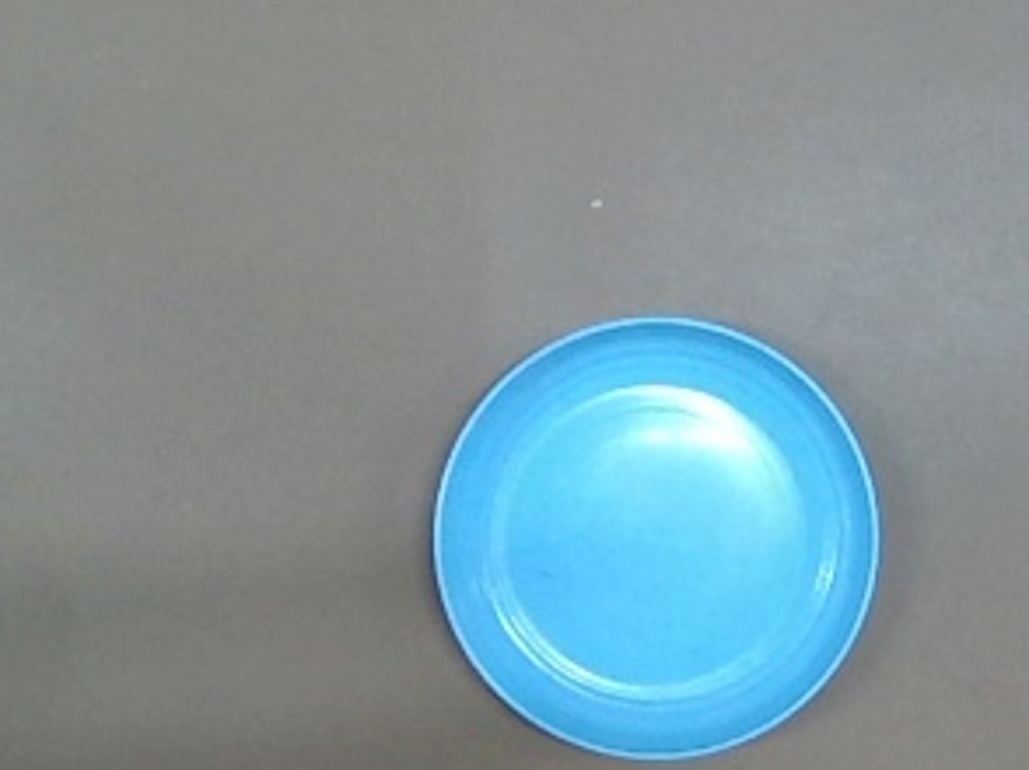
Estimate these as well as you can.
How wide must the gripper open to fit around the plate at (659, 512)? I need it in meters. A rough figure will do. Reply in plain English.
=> Side to side, the width of the plate at (659, 512) is about 0.19 m.
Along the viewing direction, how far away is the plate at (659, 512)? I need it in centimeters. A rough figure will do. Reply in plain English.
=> Measured from the camera, the plate at (659, 512) is 61 cm away.
